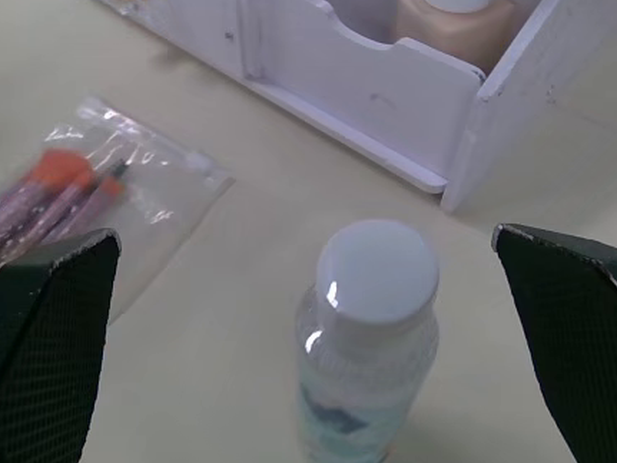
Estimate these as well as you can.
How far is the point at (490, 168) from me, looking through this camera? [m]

0.251 metres from the camera.

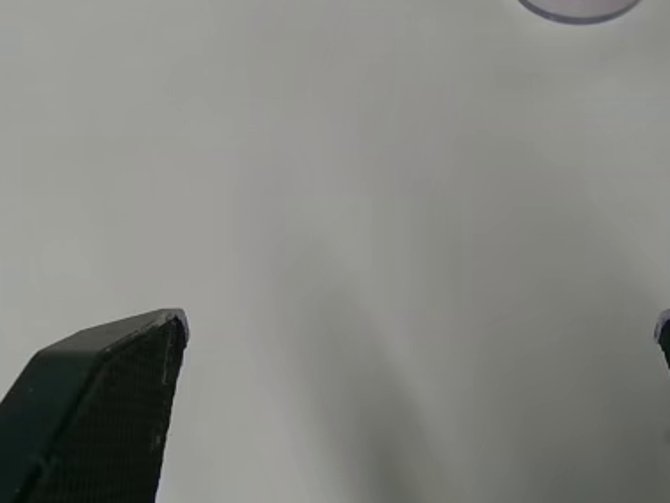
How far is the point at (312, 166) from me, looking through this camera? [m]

0.233 metres from the camera.

